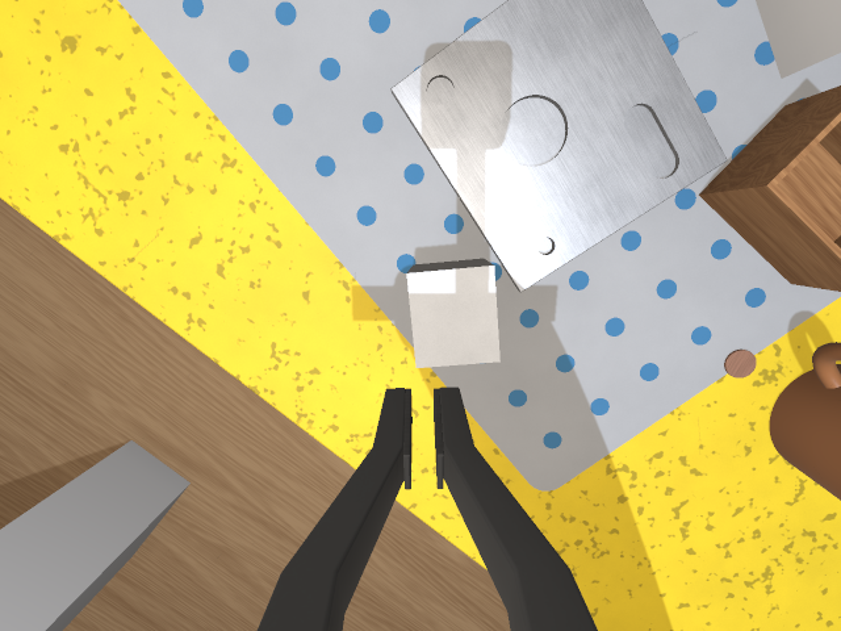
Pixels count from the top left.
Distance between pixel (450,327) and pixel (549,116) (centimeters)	13
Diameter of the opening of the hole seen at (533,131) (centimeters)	4
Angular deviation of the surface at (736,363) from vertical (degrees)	90
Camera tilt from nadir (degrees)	12
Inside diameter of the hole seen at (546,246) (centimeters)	1
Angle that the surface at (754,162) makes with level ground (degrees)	90
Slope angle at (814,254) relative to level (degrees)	90
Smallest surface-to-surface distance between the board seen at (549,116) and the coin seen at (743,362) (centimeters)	11
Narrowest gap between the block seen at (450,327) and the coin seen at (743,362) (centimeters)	15
